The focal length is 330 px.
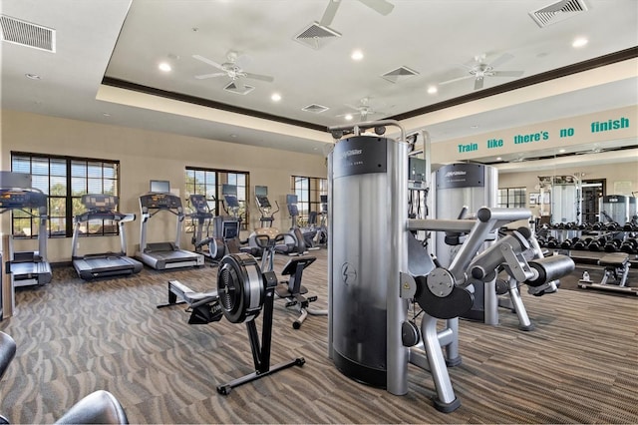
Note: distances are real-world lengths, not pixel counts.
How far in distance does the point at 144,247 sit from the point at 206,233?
70.5 inches

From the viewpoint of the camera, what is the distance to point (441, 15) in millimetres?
4125

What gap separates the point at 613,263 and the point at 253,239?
16.6 ft

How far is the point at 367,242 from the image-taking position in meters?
2.23

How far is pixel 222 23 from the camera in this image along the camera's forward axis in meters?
4.30

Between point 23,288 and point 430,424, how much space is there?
6.00 meters

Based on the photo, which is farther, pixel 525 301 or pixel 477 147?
pixel 477 147

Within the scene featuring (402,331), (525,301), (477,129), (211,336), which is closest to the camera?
(402,331)

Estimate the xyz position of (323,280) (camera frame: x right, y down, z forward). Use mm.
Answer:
(75, 1142, 5582)

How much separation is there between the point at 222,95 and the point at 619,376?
281 inches

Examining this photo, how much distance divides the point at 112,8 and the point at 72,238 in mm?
5700

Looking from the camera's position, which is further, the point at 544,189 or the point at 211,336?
the point at 544,189

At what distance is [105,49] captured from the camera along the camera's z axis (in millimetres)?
4156

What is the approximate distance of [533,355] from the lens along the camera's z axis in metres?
2.74

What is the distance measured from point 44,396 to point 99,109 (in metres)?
5.85

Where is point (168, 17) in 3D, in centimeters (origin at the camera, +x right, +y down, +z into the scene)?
(-186, -242, 414)

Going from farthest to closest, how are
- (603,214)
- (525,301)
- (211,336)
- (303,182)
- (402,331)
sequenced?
1. (303,182)
2. (603,214)
3. (525,301)
4. (211,336)
5. (402,331)

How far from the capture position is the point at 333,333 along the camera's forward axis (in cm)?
256

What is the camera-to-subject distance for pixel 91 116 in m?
6.86

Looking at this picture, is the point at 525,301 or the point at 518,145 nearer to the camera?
the point at 525,301

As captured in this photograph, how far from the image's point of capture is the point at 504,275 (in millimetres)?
5645

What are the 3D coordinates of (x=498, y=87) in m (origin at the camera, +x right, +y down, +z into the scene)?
(3.50, -2.43, 6.50)

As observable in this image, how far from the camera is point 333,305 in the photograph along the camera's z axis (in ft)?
8.27
